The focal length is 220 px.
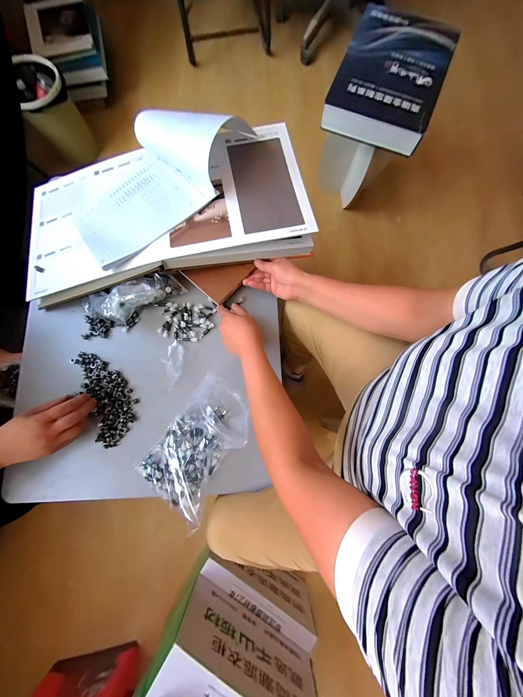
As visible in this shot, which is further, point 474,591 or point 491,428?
point 491,428

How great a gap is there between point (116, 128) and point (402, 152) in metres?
1.526

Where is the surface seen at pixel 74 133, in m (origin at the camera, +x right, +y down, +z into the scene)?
(-0.829, -0.954, 0.992)

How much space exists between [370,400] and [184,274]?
46.7cm

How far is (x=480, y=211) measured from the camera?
3.560 feet

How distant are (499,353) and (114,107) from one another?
1965 millimetres

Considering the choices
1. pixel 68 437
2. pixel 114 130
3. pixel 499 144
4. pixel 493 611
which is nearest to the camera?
pixel 493 611

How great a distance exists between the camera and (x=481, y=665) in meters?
0.108

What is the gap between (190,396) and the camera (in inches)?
19.56

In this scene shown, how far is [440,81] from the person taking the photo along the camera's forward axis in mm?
629

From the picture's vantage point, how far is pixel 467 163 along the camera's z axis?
3.414ft

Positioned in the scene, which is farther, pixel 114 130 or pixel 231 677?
pixel 114 130

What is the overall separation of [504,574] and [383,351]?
347 millimetres

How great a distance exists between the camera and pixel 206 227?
47.9cm

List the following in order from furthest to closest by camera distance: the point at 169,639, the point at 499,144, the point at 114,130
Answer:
the point at 114,130 > the point at 499,144 > the point at 169,639

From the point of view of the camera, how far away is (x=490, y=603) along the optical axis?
118mm

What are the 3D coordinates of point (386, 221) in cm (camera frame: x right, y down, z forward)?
(61.7, -62.9, 110.8)

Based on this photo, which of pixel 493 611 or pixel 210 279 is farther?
pixel 210 279

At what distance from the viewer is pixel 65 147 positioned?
1.009 metres

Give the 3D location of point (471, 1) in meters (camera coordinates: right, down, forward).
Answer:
(1.066, -1.763, 1.139)

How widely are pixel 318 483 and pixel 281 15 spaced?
203.8cm

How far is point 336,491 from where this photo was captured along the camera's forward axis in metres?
0.230

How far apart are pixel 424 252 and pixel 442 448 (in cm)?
134.4
